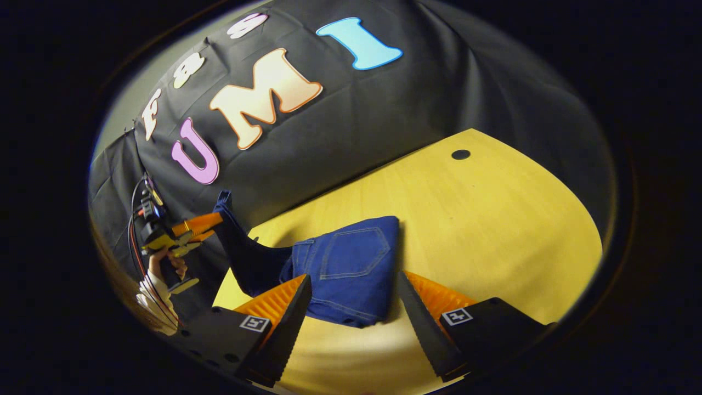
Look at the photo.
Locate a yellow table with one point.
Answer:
(493, 220)
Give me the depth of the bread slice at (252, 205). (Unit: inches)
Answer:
not found
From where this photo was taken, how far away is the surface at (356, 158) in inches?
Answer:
23.9 inches
